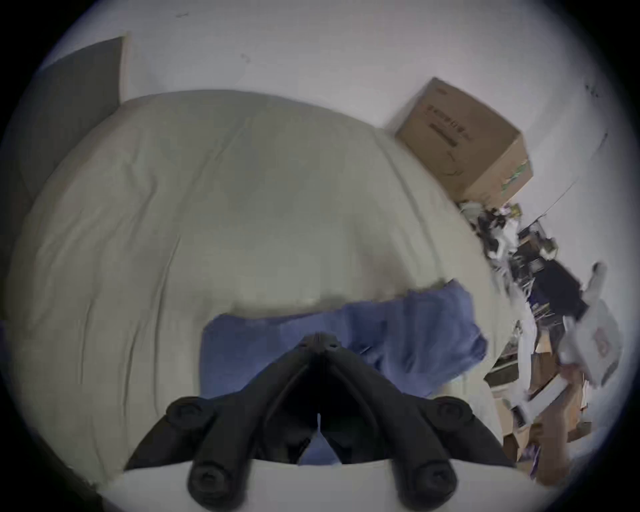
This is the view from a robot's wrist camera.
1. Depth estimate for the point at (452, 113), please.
61.5 centimeters
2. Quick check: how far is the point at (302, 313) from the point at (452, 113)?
112.8 centimeters
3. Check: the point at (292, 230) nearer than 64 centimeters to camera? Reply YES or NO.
YES
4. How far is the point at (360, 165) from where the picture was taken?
45.8 centimeters
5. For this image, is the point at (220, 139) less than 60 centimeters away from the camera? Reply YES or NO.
YES
